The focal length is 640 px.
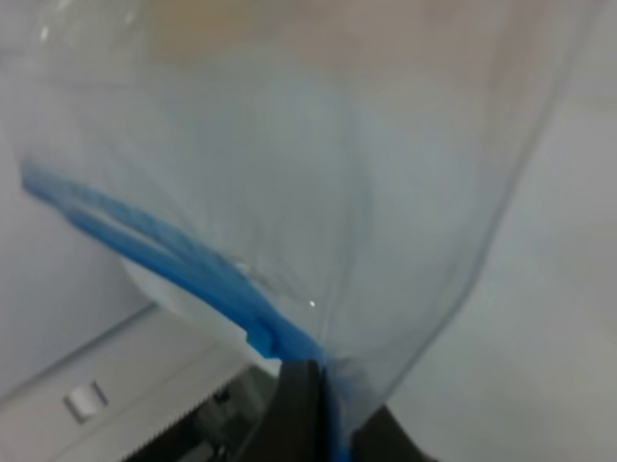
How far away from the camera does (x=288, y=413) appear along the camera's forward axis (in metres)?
0.095

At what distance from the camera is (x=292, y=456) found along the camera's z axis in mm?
84

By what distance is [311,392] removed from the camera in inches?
3.97

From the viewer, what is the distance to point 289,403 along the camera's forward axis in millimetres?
97
